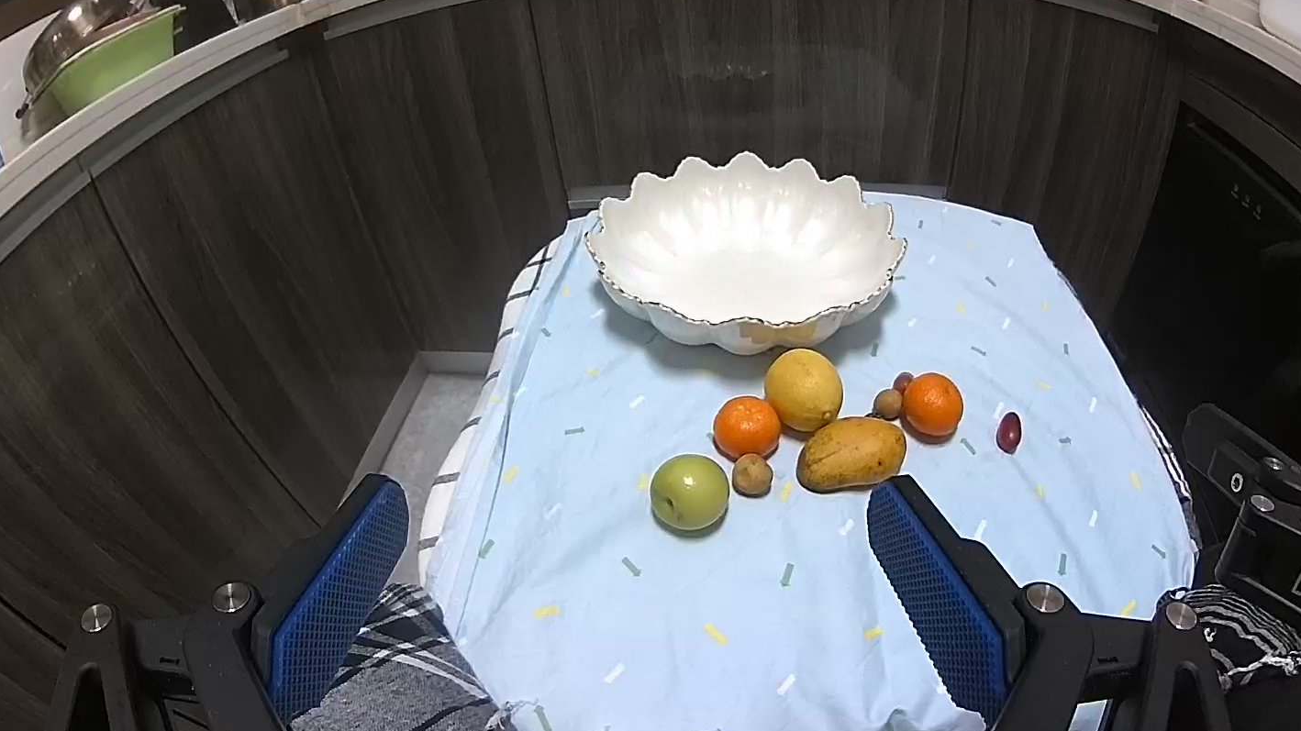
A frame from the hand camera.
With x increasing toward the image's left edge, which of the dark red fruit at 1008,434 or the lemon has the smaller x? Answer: The dark red fruit.
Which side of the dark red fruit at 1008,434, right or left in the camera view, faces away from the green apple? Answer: Right.
